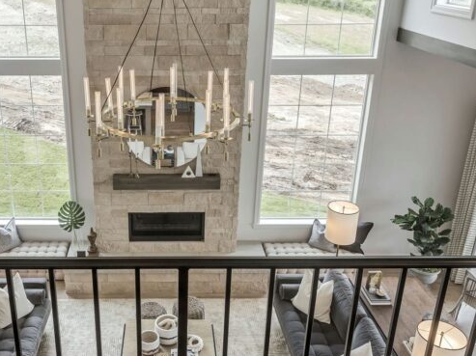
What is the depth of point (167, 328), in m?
4.801
